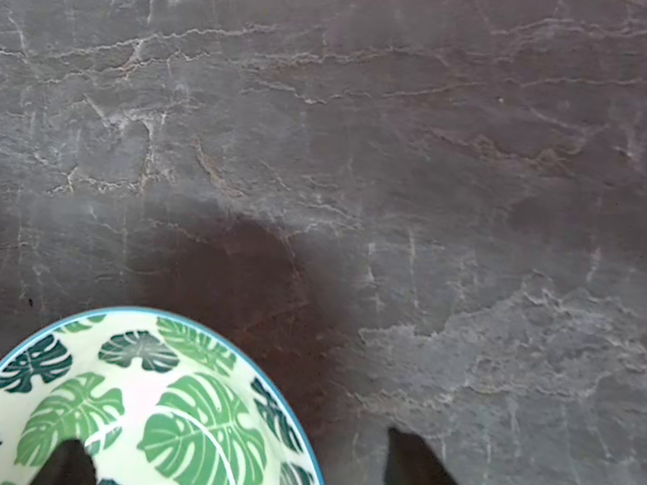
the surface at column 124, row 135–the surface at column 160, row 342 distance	0.088 m
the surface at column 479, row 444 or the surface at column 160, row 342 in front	The surface at column 160, row 342
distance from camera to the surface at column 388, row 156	0.245 m
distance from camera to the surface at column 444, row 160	0.244 m
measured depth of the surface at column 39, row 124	0.246 m
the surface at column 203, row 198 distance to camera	0.245 m
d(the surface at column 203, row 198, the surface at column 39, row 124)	0.079 m
